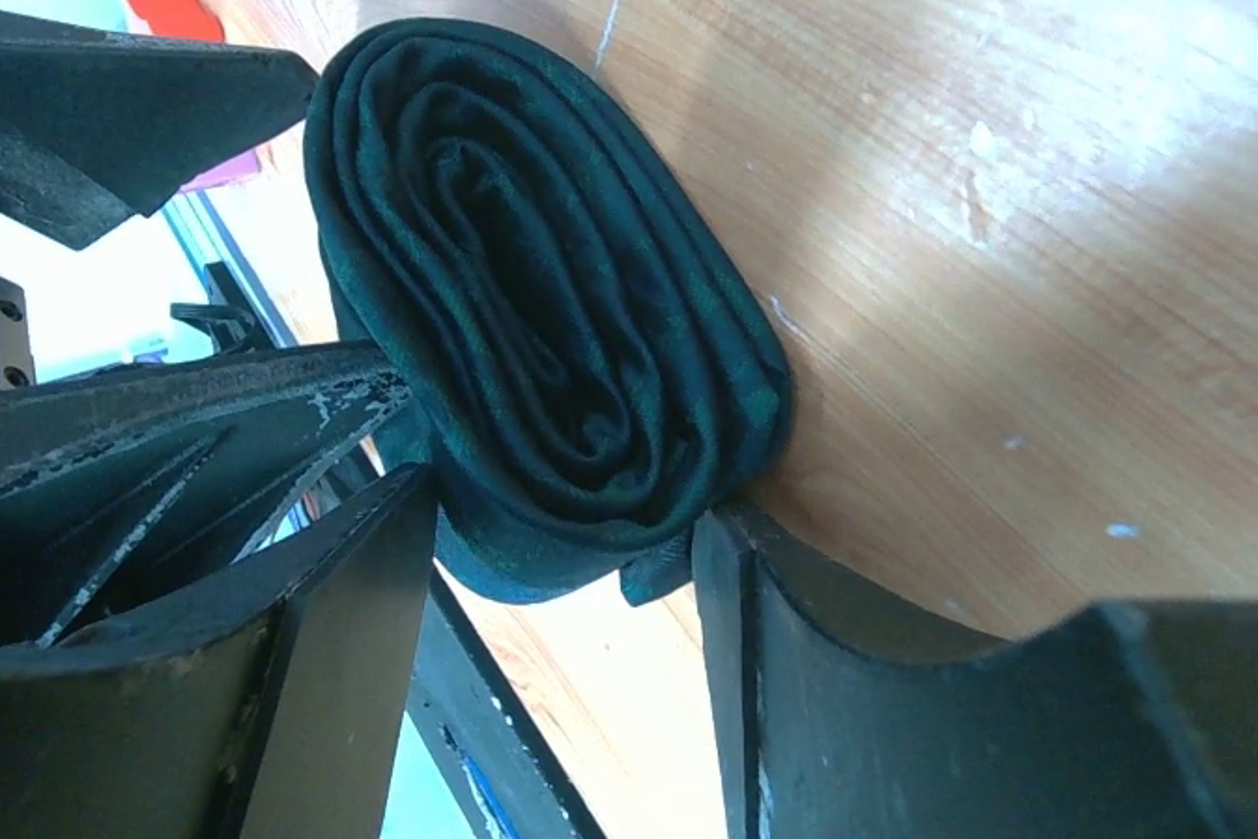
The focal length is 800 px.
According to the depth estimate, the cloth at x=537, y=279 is 13.1 centimetres from the camera.
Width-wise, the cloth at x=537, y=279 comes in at 5.3 centimetres.
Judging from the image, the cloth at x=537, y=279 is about 11.0 centimetres long.
